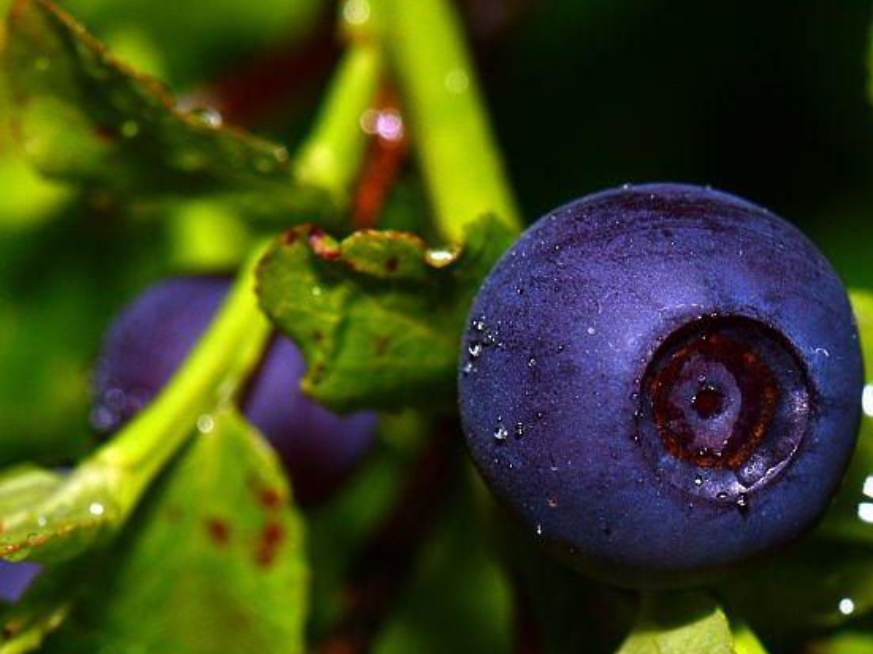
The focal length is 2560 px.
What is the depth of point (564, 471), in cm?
4.8
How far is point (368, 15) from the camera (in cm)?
6.5
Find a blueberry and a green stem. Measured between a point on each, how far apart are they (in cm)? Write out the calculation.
Blueberry: at (661, 382), depth ≈ 4.9 cm
Green stem: at (240, 303), depth ≈ 5.8 cm
Offset across the image ≈ 1.0 cm
Depth offset = 5.8 − 4.9 = 0.9 cm
Distance = √(offset across the image² + depth offset²) = √(1.0² + 0.9²) = 1.3 cm
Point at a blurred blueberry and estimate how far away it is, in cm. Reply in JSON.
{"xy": [263, 399], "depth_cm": 6.1}
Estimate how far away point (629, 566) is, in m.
0.049
